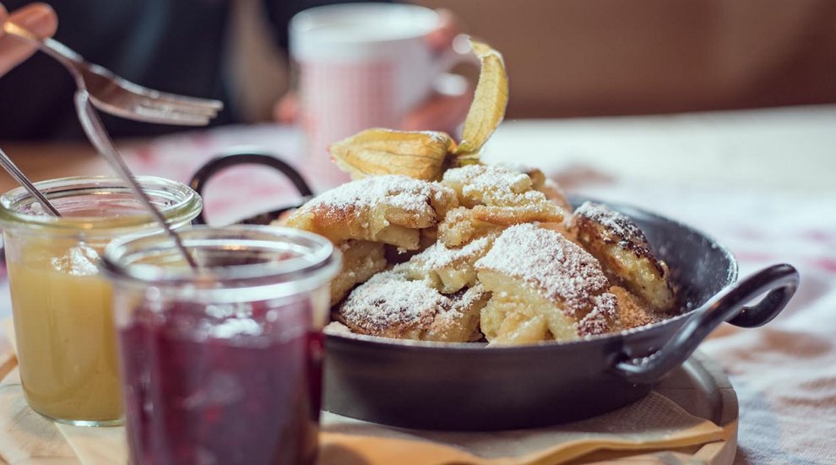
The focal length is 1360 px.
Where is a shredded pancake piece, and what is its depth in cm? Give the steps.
Location: (376, 210)
Edges: (288, 218), (457, 203)
Size in pixels = √((457 − 288)² + (218 − 203)²) = 170 px
True size ≈ 7.2 cm
Distance = focal length × true size / size in pixels = 1360 × 7.2 / 170 = 57.6 cm
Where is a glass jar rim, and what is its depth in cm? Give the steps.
Location: (225, 239)
Edges: (102, 259), (340, 256)
Size in pixels = √((340 − 102)² + (259 − 256)²) = 238 px
True size ≈ 8.3 cm
Distance = focal length × true size / size in pixels = 1360 × 8.3 / 238 = 47.4 cm
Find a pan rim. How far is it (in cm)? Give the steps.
Location: (558, 343)
Edges: (325, 337), (734, 256)
Size in pixels = √((734 − 325)² + (337 − 256)²) = 417 px
True size ≈ 15.9 cm
Distance = focal length × true size / size in pixels = 1360 × 15.9 / 417 = 51.9 cm
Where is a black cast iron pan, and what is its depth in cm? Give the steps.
Location: (545, 364)
Edges: (326, 372), (782, 309)
Size in pixels = √((782 − 326)² + (372 − 309)²) = 460 px
True size ≈ 18.0 cm
Distance = focal length × true size / size in pixels = 1360 × 18.0 / 460 = 53.2 cm
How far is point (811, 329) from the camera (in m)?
0.70
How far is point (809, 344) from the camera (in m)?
0.69
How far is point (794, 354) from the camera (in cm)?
68.4
